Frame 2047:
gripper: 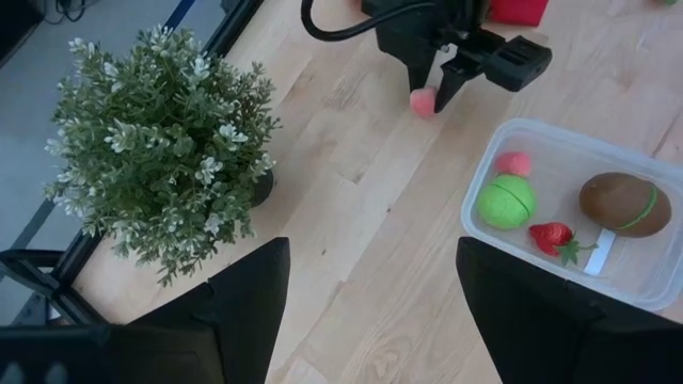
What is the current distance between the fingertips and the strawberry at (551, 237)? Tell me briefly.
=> The Euclidean distance from the gripper fingertips to the strawberry at (551, 237) is 27.1 cm.
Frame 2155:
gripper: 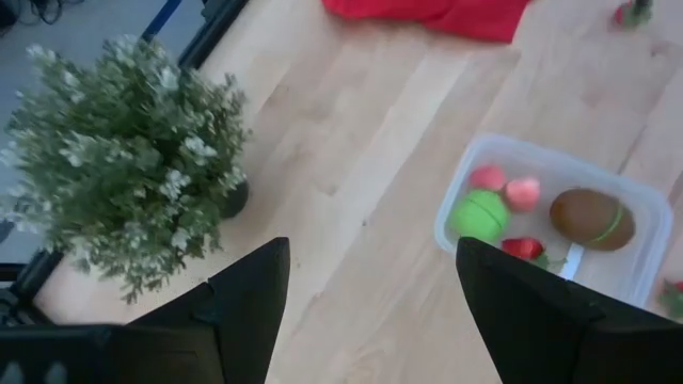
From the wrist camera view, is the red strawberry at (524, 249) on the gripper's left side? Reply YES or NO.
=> NO
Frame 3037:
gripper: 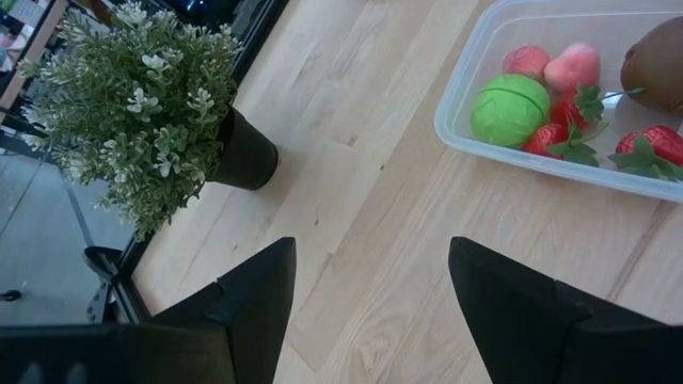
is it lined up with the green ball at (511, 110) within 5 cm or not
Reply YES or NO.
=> NO
